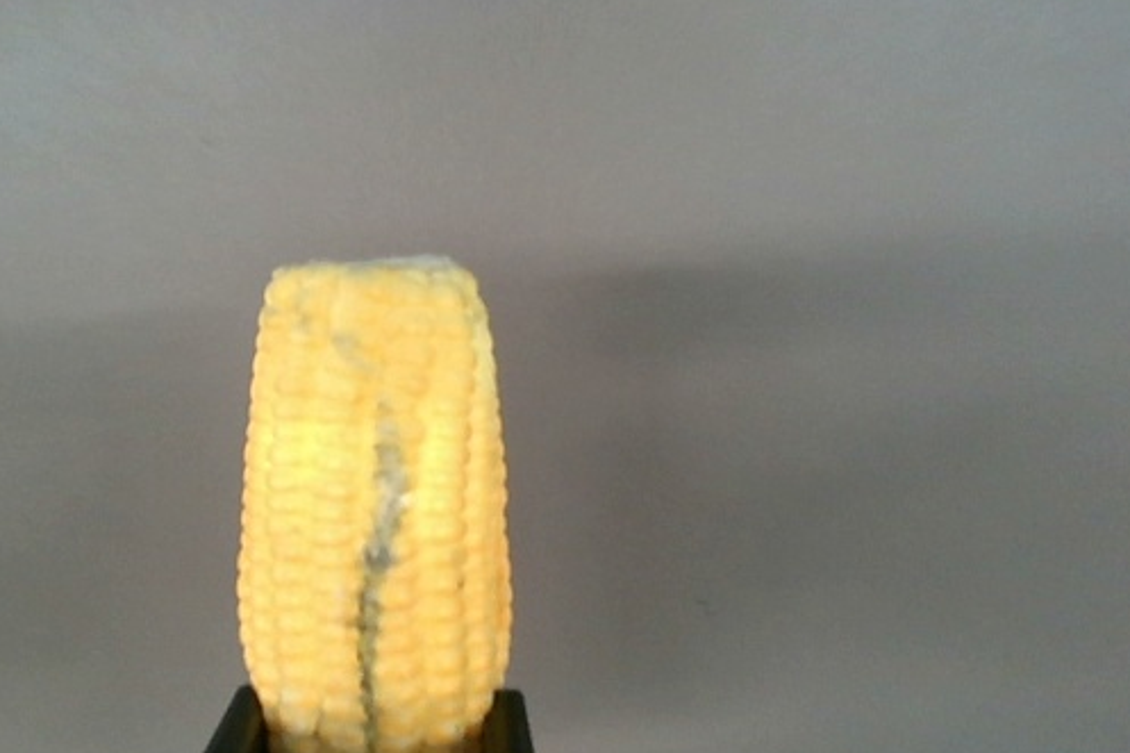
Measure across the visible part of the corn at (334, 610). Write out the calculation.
Actual size: about 4.7 cm
Edges: (239, 610), (510, 610)
Size in the image = 510 - 239 = 271 px
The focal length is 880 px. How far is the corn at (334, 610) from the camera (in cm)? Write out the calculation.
Depth = focal length * actual size / size in the image = 880 * 4.7 / 271 = 15.3 cm
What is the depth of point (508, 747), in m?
0.13
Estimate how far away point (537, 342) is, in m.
0.29
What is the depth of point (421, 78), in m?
0.26
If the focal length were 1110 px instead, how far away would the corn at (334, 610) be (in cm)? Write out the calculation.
Depth = focal length * actual size / size in the image = 1110 * 4.7 / 271 = 19.3 cm
